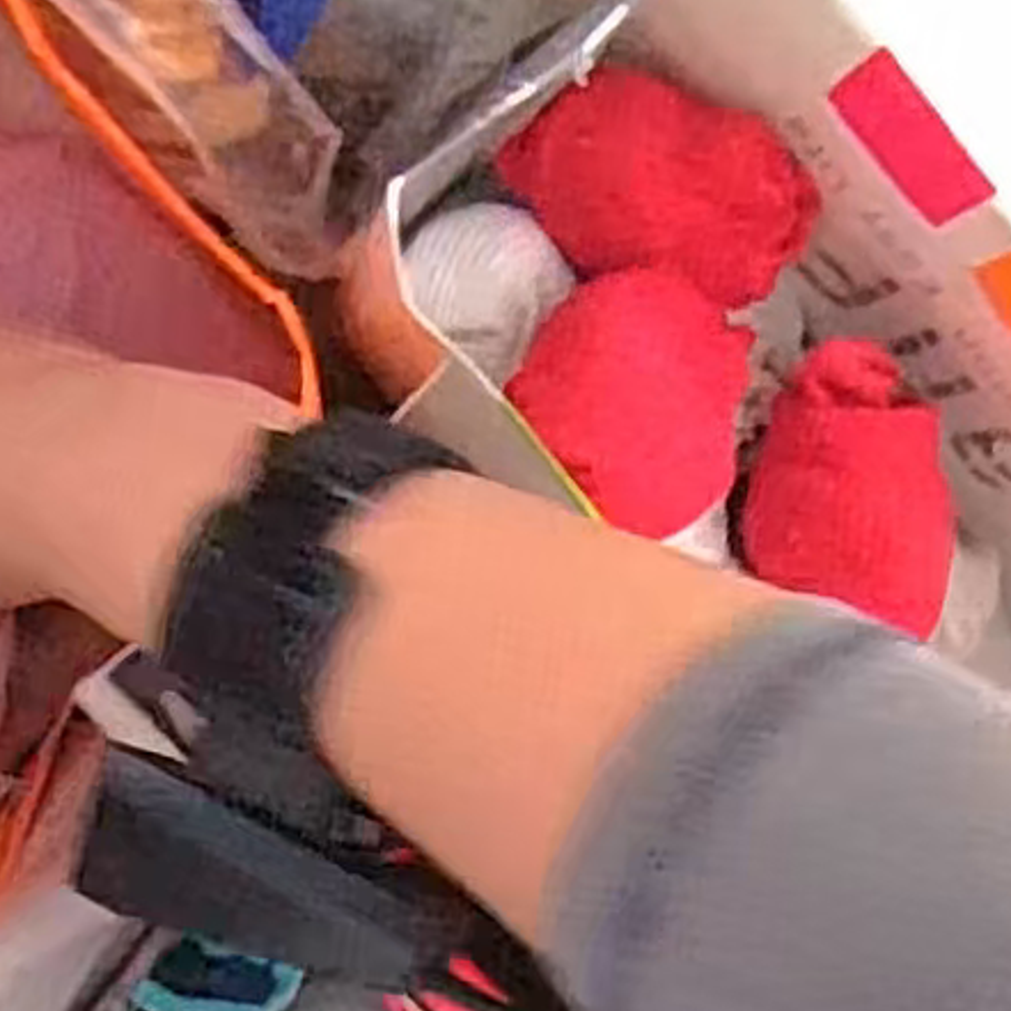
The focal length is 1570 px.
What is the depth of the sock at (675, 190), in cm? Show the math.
Edges: (513, 135), (799, 257)
Real size ≈ 8.3 cm
Size in pixels = √((799 - 513)² + (257 - 135)²) = 311 px
Distance = focal length · real size / size in pixels = 1570 · 8.3 / 311 = 41.9 cm
